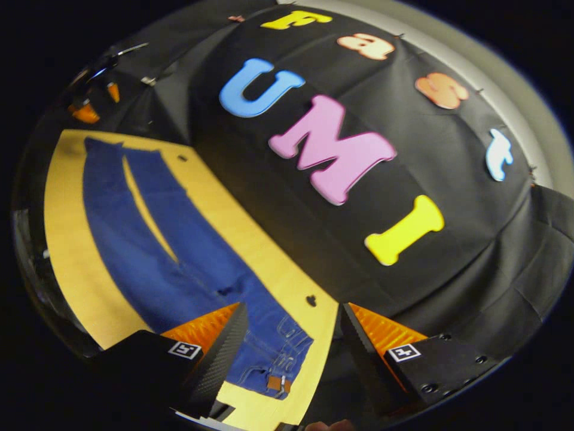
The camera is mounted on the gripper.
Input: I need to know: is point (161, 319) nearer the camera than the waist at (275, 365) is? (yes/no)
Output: yes
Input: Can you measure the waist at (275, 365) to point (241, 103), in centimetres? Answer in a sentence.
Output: From the waist at (275, 365) to point (241, 103) it is 98.5 centimetres.
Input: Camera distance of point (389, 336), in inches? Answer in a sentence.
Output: The camera sees point (389, 336) at a depth of 3.0 inches.
